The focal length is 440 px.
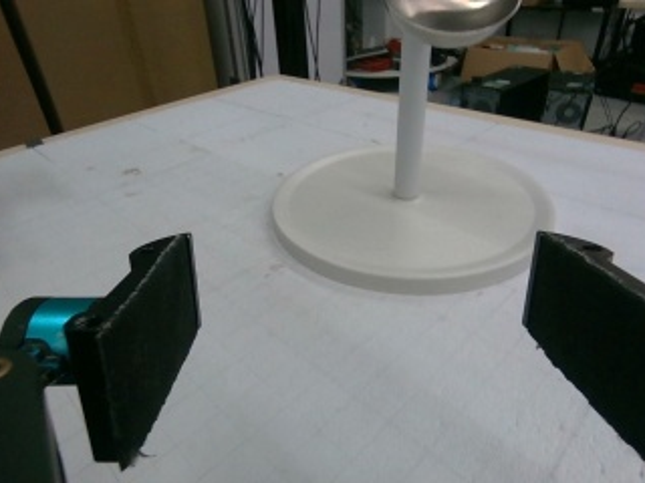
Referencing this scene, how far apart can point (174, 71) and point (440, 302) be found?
2219 mm

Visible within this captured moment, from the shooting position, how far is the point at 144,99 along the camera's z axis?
6.833 ft

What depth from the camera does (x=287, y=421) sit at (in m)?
0.194

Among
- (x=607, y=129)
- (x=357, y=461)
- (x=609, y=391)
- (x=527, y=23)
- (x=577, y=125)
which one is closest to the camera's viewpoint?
(x=609, y=391)

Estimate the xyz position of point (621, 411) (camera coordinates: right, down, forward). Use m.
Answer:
(0.051, 0.029, 0.074)

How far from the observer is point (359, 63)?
3019 mm

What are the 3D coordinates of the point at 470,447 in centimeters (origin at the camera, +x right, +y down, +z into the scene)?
(6.0, 8.4, 17.9)

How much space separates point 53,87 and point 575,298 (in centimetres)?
219.0

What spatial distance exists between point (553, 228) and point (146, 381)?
0.926ft

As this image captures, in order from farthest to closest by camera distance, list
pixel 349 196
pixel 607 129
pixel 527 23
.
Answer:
pixel 527 23, pixel 607 129, pixel 349 196

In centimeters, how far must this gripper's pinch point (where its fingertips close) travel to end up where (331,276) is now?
16.4

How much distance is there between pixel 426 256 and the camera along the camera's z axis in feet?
0.883

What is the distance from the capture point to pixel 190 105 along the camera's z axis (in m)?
0.641

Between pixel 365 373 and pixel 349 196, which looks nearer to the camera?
pixel 365 373

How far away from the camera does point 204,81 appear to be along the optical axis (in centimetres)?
225.6

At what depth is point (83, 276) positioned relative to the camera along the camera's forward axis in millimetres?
294

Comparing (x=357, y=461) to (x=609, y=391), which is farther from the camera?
(x=357, y=461)

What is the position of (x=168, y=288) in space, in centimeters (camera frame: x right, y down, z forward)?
(-2.9, 0.9, 8.2)

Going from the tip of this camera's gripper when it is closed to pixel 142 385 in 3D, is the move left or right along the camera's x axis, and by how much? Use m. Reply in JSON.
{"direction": "left", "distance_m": 0.036}

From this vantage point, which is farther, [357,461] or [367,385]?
[367,385]

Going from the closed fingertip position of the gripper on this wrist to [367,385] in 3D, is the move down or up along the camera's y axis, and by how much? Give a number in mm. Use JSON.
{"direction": "down", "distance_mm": 60}

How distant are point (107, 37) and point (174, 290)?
7.226 feet

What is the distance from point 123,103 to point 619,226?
7.074ft

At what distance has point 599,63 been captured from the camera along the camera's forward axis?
102.03 inches

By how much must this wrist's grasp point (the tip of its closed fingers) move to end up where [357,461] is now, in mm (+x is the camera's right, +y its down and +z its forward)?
(7, 81, 64)

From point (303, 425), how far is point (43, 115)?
2121 mm

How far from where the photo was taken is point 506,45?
8.514 ft
